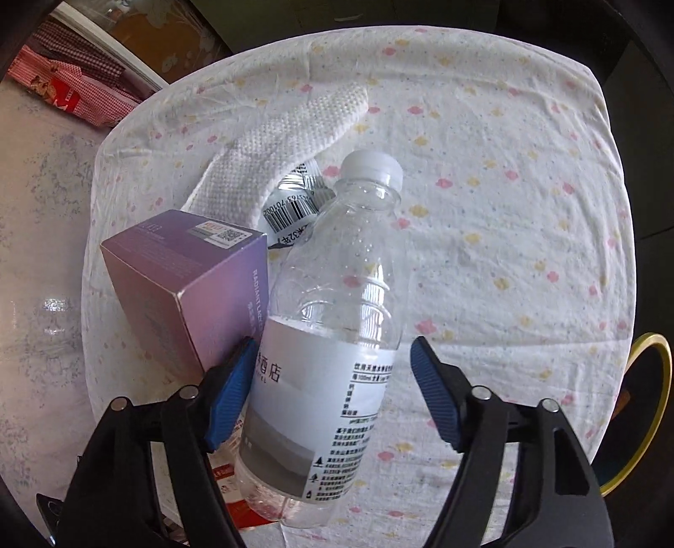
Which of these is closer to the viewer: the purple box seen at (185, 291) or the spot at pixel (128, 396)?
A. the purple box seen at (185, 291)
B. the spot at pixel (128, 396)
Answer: A
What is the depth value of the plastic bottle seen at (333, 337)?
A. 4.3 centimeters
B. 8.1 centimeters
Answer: B
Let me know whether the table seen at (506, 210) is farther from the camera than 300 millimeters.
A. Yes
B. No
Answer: B
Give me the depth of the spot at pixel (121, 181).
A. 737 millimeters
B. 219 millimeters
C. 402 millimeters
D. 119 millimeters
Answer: B
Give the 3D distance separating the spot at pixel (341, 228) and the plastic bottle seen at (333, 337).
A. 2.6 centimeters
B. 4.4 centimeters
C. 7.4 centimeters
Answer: B
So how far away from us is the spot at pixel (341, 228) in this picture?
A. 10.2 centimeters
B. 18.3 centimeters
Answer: A
